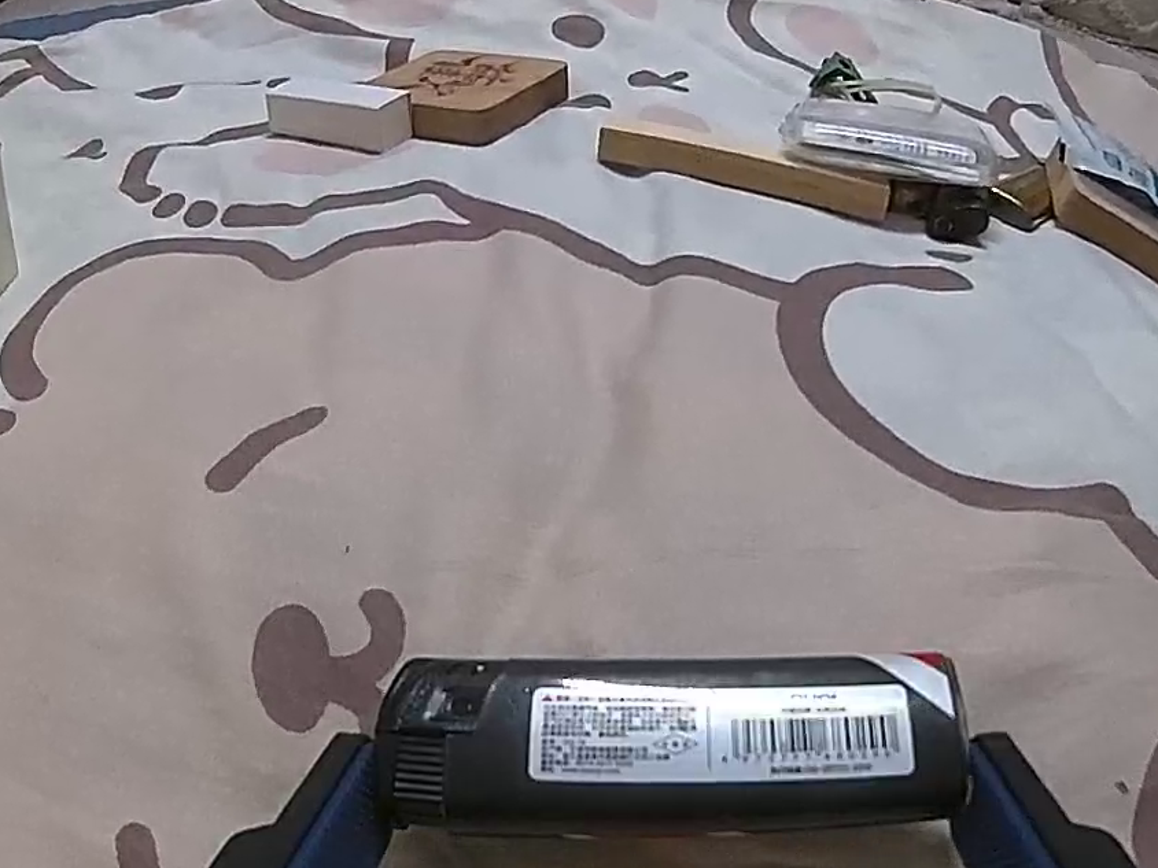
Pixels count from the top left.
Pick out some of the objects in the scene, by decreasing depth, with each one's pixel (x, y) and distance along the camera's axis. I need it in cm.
1. small white box: [360, 117]; 26.9 cm
2. long wooden block: [646, 147]; 25.9 cm
3. clear plastic case: [897, 140]; 24.4 cm

